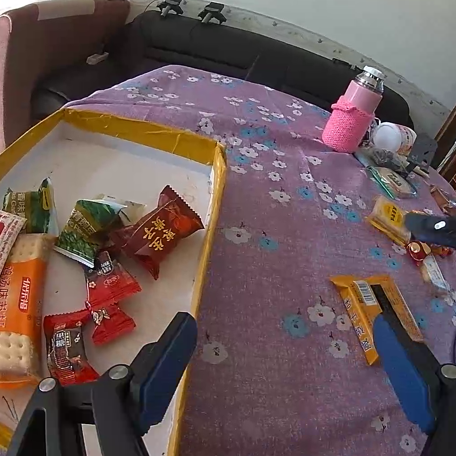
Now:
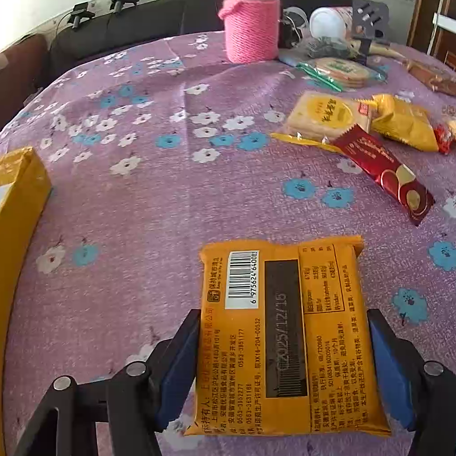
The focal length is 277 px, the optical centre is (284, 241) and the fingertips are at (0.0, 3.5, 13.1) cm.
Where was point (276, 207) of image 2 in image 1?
[367, 258]
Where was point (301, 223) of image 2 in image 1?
[380, 270]
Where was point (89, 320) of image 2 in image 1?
[280, 282]
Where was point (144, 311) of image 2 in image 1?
[315, 287]
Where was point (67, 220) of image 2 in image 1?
[244, 214]
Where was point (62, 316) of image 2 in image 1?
[257, 275]
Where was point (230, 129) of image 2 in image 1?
[339, 202]
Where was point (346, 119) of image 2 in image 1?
[400, 222]
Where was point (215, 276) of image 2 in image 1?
[355, 289]
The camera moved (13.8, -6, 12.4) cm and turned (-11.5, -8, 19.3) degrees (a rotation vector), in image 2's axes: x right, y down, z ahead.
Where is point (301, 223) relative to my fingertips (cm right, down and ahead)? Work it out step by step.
Match in image 1: (380, 270)
Lens distortion: too large to triangulate
Depth by eye ≈ 16.4 cm
Right of the camera = (x − centre x) × depth / focal length = (301 − 284) × 16.4 / 277 = 1.0 cm
Down from the camera = (y − centre y) × depth / focal length = (223 − 241) × 16.4 / 277 = -1.1 cm
Offset = (right, down, depth) − fingertips = (1.0, -1.1, 16.4) − (0.0, 3.5, 13.1) = (1.0, -4.6, 3.3) cm
If I closed now, would that point be between the fingertips? no
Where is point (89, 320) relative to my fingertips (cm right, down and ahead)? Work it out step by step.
Match in image 1: (280, 282)
Lens distortion: too large to triangulate
Depth by eye ≈ 11.7 cm
Right of the camera ≈ -10.5 cm
Down from the camera ≈ 4.3 cm
Offset = (right, down, depth) − fingertips = (-10.5, 4.3, 11.7) − (0.0, 3.5, 13.1) = (-10.5, 0.8, -1.4) cm
If I closed now, would that point be between the fingertips? no
